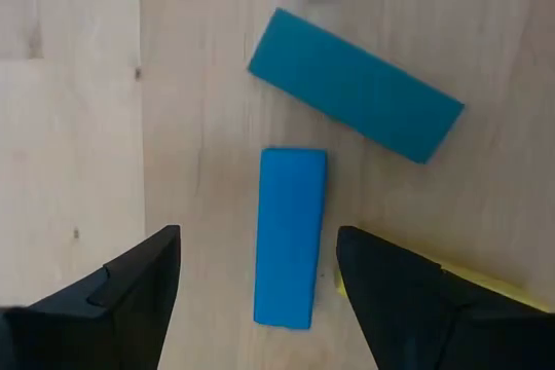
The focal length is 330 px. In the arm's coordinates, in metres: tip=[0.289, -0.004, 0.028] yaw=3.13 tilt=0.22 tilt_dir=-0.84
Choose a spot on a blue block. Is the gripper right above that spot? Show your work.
Blue block: pixel (343, 81)
Where the gripper would land: (263, 224)
Gap right in the picture ≈ 0.027 m
Gap up in the picture ≈ 0.054 m
Picture right, in the arm's axes = (cos(yaw), sin(yaw)) = (cos(3.13), sin(3.13)) = (-1.000, 0.012)
Picture up, in the arm's axes = (-sin(yaw), cos(yaw)) = (-0.012, -1.000)
Move = gap right * picture right + gap up * picture up = 0.027 * (-1.000, 0.012) + 0.054 * (-0.012, -1.000) = (-0.028, -0.054) m
Target = tip + move = (0.289, -0.004) + (-0.028, -0.054) = (0.261, -0.058) m
Distance to move = sqrt((-0.028)^2 + (-0.054)^2) = 0.061 m
Lined up (within 0.02 m)? 0.061 >= 0.02, so no
